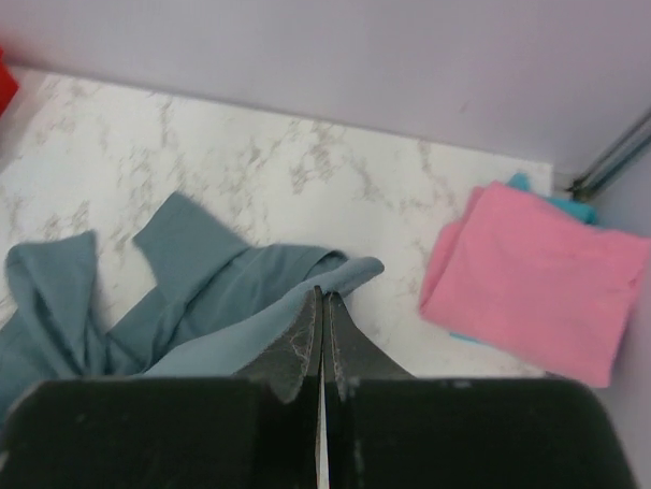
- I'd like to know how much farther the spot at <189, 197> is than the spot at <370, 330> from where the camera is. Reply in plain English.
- The gap is 0.083 meters.
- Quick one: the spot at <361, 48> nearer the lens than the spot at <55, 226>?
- Yes.
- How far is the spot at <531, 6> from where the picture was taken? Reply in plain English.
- That's 0.423 meters.
